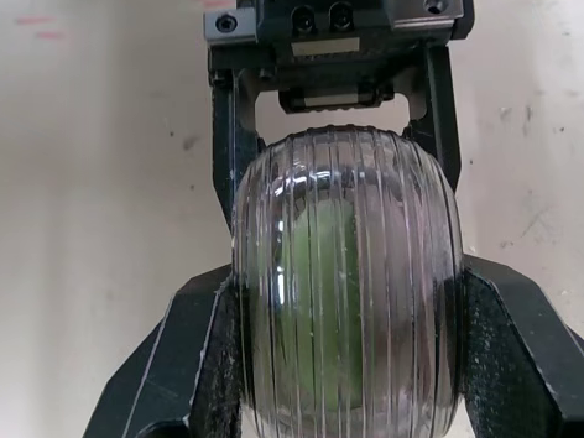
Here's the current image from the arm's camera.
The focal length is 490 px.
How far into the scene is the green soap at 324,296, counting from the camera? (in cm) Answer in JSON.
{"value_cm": 8.0}
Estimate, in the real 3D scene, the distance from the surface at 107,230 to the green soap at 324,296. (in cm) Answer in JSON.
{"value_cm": 15.7}
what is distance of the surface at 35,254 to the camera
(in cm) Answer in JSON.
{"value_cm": 21.5}
